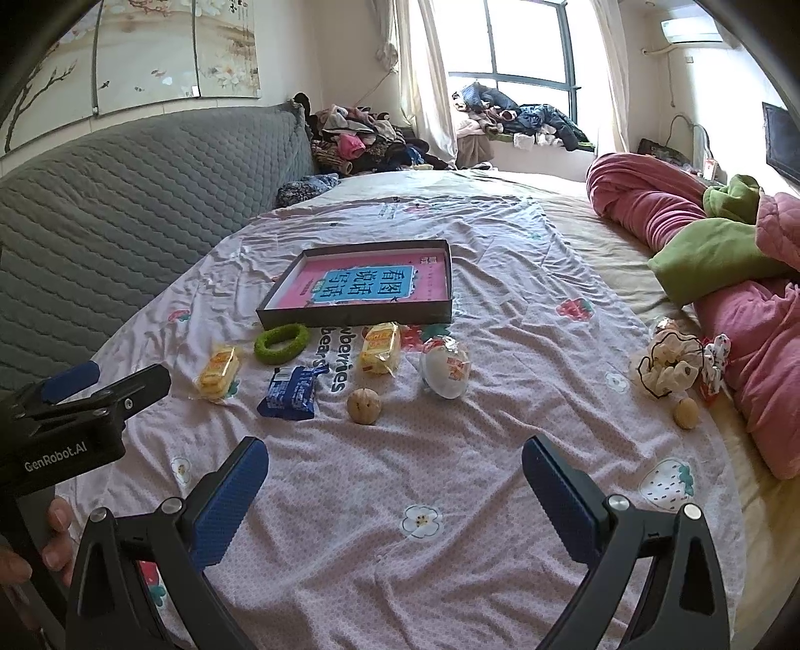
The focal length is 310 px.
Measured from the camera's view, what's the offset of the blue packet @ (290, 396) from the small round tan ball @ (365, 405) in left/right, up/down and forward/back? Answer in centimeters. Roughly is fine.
8 centimeters to the left, then 0 centimeters up, then 2 centimeters forward.
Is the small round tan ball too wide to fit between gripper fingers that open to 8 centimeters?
Nope.
